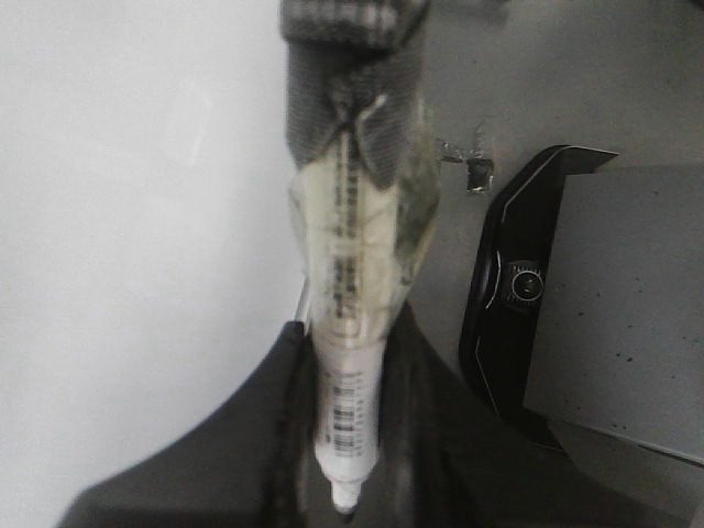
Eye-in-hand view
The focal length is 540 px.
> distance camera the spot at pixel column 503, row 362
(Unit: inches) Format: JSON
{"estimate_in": 34.7}
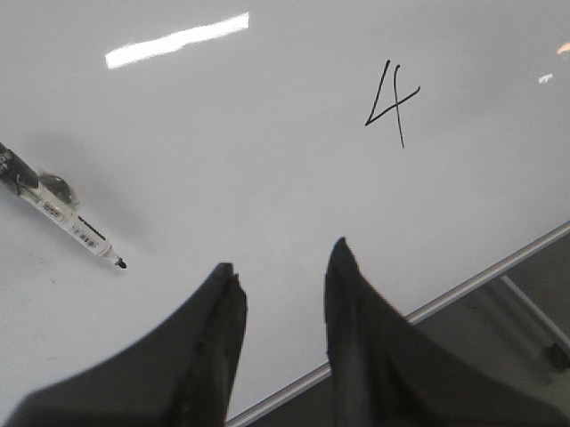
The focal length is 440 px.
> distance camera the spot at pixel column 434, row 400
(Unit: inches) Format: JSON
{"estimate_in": 2.2}
